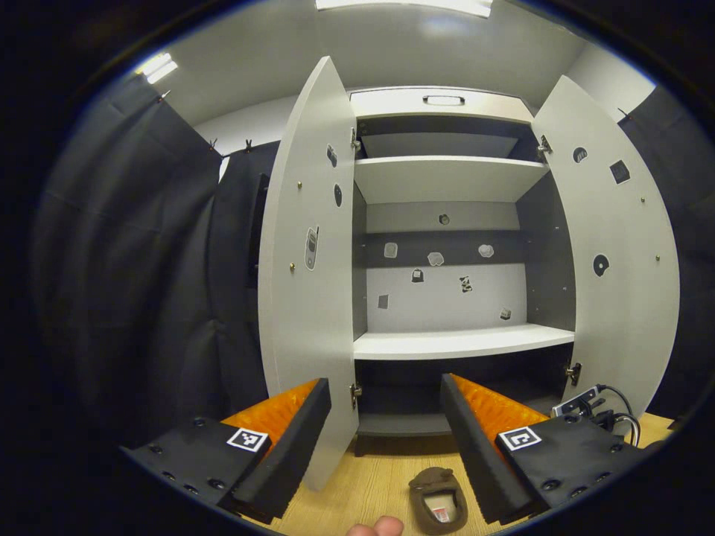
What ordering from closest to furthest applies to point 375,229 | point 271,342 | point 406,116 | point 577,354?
point 271,342, point 577,354, point 406,116, point 375,229

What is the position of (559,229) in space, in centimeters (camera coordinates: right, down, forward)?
(45.8, -10.6, 39.5)

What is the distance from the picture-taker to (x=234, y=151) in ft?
3.795

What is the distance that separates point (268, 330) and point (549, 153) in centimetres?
66.3

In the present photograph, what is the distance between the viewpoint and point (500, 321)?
60.9 cm

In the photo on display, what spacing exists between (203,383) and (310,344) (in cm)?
91.7

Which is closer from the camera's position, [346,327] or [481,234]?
[346,327]

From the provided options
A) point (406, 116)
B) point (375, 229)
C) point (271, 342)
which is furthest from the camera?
point (375, 229)

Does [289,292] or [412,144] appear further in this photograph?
[412,144]

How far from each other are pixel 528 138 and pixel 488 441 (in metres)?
0.751

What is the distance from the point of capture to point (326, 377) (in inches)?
11.78

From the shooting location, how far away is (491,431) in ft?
0.225

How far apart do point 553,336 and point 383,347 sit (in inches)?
14.67

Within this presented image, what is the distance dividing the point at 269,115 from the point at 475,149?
127.2cm

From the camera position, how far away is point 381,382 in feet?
2.175

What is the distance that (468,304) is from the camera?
0.631m

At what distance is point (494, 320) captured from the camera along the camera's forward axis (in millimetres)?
614

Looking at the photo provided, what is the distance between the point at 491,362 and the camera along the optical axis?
587mm

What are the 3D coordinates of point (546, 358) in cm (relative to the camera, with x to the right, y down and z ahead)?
(48.1, 26.8, 43.1)

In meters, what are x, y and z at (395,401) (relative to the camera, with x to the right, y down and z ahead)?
(0.092, 0.403, 0.536)

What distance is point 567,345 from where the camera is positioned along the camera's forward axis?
0.345 meters

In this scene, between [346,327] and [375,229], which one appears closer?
[346,327]

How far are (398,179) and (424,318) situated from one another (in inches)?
17.59
